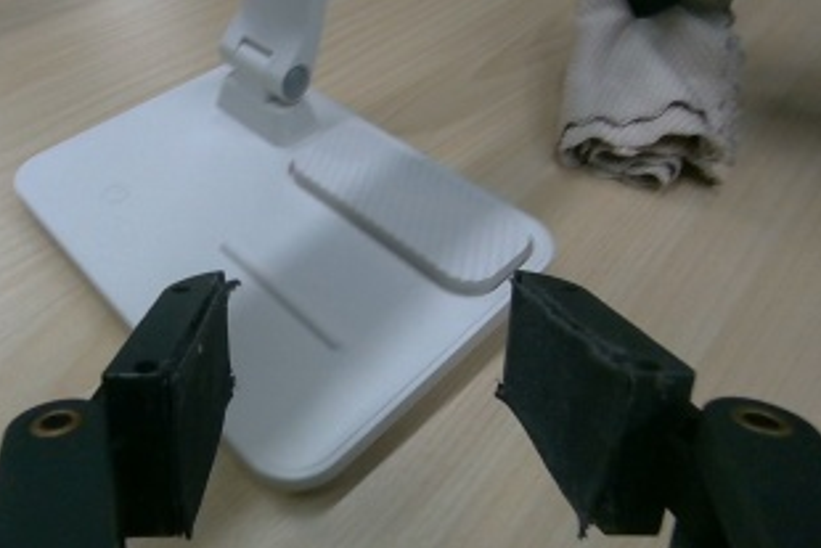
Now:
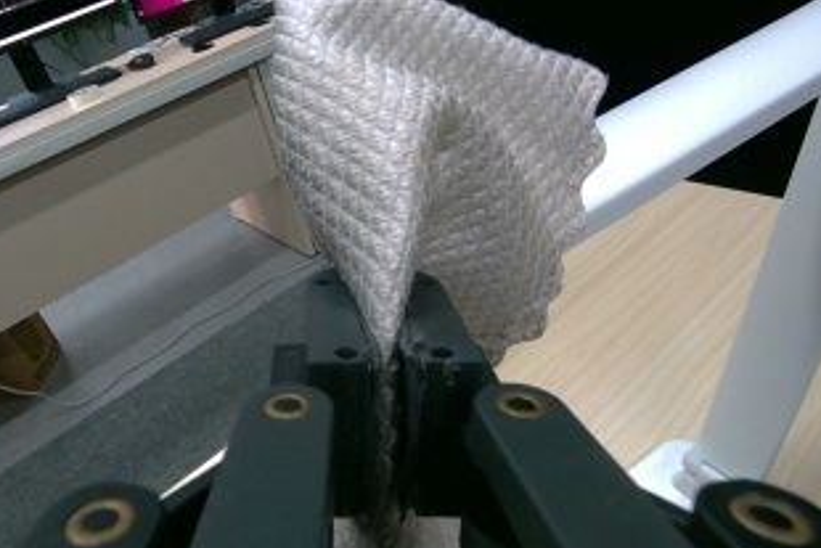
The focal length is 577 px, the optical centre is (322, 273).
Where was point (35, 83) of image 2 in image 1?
out of view
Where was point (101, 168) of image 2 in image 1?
out of view
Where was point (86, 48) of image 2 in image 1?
out of view
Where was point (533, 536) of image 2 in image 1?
on the gripper
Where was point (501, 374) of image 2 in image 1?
[89, 7]
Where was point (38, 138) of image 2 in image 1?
out of view
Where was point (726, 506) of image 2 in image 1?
on the gripper
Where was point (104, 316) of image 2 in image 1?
out of view
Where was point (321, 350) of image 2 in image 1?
on the gripper
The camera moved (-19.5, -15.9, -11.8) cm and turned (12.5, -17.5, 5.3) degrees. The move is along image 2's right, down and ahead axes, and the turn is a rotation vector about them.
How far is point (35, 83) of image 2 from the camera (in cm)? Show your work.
In image 1: out of view, so can't triangulate
Depth: about 176.3 cm
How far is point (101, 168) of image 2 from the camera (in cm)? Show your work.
In image 1: out of view, so can't triangulate
Depth: about 146.3 cm
